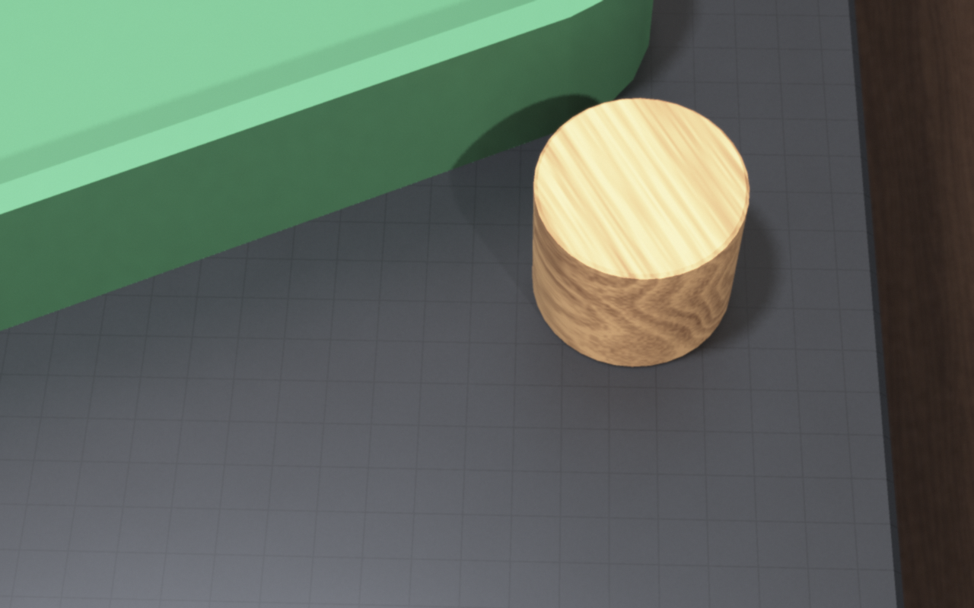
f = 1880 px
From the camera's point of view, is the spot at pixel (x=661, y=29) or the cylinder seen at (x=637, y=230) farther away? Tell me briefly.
Probably the spot at pixel (x=661, y=29).
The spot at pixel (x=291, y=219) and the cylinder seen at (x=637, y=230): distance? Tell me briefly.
Roughly 91 mm.
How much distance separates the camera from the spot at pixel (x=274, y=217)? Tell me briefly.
Somewhere near 439 mm.
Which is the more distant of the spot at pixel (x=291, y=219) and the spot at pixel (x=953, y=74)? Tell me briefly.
The spot at pixel (x=953, y=74), by depth.
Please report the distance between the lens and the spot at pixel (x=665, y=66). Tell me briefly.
Somewhere near 467 mm.
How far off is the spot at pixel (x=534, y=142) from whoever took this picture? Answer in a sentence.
It's roughly 456 mm from the lens.
